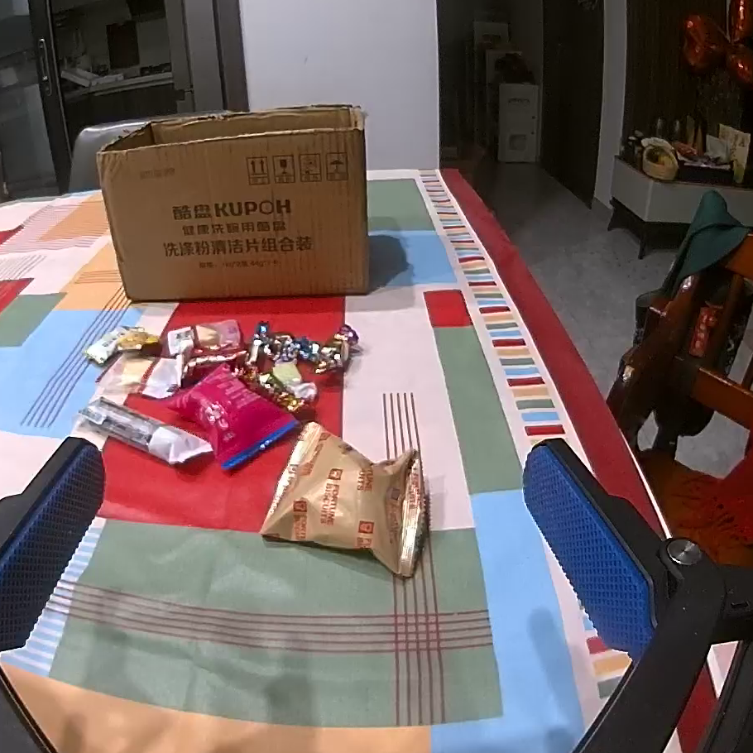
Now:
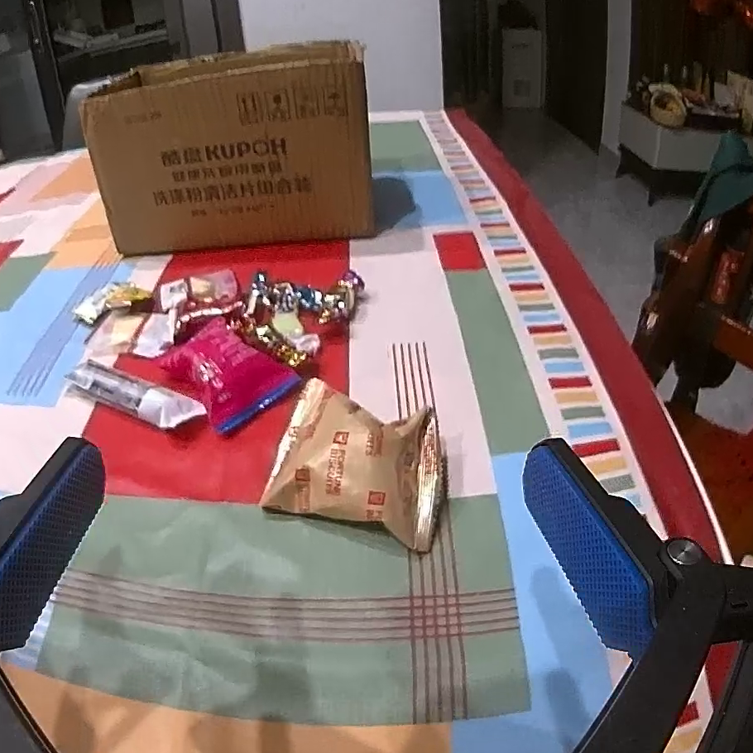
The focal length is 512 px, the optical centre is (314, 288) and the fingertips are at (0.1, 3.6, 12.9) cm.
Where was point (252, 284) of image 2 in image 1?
[255, 334]
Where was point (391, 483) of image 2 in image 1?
[379, 515]
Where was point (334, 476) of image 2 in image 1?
[329, 507]
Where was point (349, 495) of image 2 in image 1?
[342, 524]
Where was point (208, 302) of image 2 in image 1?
[213, 349]
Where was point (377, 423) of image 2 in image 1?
[367, 462]
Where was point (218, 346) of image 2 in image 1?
[224, 390]
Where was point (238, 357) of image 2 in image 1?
[242, 400]
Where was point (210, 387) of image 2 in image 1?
[216, 427]
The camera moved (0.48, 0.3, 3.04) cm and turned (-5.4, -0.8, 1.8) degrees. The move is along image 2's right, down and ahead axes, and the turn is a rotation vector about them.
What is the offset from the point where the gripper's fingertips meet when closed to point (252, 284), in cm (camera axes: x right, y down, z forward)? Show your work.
Match in image 1: (255, 334)
Lens distortion: small
Without the rotation = (255, 334) rotated by (5.4, 0.8, -1.8) degrees = (263, 287)
Disparity in x = 263 - 252 = 11 px
Pixels from centre = 263 - 314 = -51 px
Depth = (focal length × move right - pixels from centre × move ahead) / disparity = (512 × 0.48 - (-51) × 3.04) / 11 = (245.76 - (-155.04)) / 11 = 400.8 / 11 = 36.4 cm
Right of the camera = (x - centre x) × depth / focal length = (252 - 314) × 36.4 / 512 = -4.4 cm
Down from the camera = (y - centre y) × depth / focal length = (284 - 288) × 36.4 / 512 = -0.3 cm
From the fingertips = (right, down, depth) - fingertips = (-4.4, -0.3, 36.4) - (0.1, 3.6, 12.9) = (-4.5, -3.9, 23.5) cm
Between the fingers? no
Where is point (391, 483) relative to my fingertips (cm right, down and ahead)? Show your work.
Match in image 1: (379, 515)
Lens distortion: too large to triangulate
Depth by eye ≈ 19.7 cm
Right of the camera ≈ 3.1 cm
Down from the camera ≈ 8.0 cm
From the fingertips = (right, down, depth) - fingertips = (3.1, 8.0, 19.7) - (0.1, 3.6, 12.9) = (3.0, 4.4, 6.8) cm
Between the fingers? no
